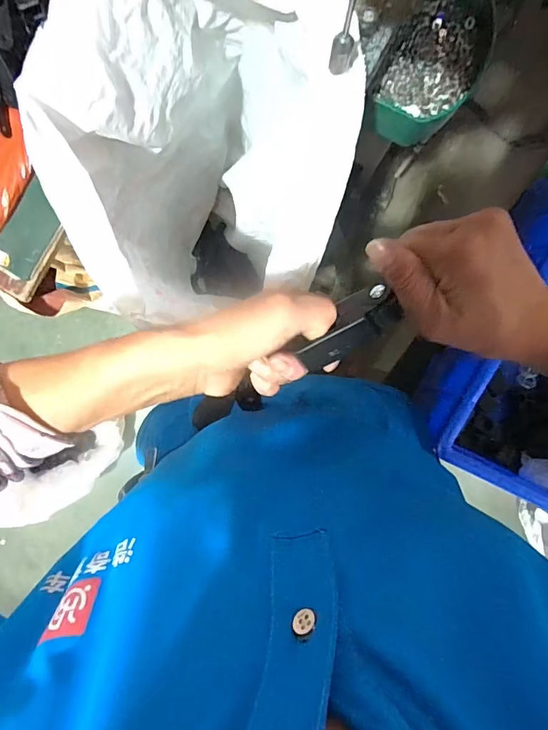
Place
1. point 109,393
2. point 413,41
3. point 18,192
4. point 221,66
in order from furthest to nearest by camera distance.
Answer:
point 221,66, point 18,192, point 413,41, point 109,393

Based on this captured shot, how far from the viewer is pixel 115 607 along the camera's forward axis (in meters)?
0.169

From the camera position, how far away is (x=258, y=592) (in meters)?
0.167

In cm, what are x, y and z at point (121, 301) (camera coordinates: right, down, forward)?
(-15.1, -6.2, 41.5)

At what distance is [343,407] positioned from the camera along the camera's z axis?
1.270ft

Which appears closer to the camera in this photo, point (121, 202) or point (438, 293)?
point (438, 293)

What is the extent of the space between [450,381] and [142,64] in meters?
0.449

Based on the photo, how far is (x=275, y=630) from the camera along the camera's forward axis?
0.151m

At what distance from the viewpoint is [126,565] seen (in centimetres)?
18.5

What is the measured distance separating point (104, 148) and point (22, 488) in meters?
0.906

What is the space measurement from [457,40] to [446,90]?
0.134 ft

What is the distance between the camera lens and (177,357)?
0.265 metres

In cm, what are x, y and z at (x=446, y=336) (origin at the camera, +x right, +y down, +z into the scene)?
(9.6, -1.5, 23.9)

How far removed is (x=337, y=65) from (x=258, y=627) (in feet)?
1.166

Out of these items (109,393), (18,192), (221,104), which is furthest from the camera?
(221,104)

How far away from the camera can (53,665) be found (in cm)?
15.5

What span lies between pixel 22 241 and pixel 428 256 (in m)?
0.495

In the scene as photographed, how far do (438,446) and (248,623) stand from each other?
0.985 ft

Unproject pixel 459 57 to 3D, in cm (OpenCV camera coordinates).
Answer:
(17.5, -28.9, 41.9)

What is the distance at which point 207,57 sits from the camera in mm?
536

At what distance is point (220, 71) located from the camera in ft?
1.942

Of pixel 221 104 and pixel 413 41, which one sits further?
pixel 221 104

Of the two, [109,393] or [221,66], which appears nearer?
[109,393]
